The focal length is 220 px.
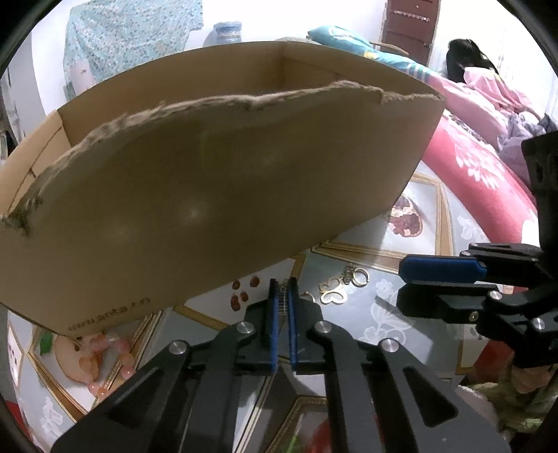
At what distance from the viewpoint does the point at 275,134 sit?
6.2cm

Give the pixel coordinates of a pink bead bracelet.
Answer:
(104, 365)

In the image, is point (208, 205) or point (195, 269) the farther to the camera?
point (195, 269)

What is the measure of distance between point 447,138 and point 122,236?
0.391 metres

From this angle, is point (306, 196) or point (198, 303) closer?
point (306, 196)

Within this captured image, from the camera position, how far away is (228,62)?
0.190 metres

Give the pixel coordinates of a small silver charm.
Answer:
[283, 302]

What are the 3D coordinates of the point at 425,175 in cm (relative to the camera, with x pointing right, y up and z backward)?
(17.5, 7.1, -20.5)

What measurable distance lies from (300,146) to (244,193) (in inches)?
1.03

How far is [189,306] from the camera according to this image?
12.2cm

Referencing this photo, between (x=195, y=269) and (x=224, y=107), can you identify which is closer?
(x=224, y=107)

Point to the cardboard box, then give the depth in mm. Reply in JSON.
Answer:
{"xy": [227, 192], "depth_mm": 72}

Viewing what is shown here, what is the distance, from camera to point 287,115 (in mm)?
57

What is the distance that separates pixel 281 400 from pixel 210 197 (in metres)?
0.109

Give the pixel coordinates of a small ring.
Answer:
(361, 277)

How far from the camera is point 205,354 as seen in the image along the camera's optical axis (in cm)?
6.7

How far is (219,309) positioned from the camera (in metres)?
0.122

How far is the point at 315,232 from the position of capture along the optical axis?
0.443 ft

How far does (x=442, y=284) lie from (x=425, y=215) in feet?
0.430

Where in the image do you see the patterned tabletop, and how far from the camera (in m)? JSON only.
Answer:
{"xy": [394, 324], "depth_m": 0.119}

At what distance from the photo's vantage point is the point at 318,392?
3.75 inches

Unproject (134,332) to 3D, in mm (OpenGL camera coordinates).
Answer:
(-95, -64, -106)
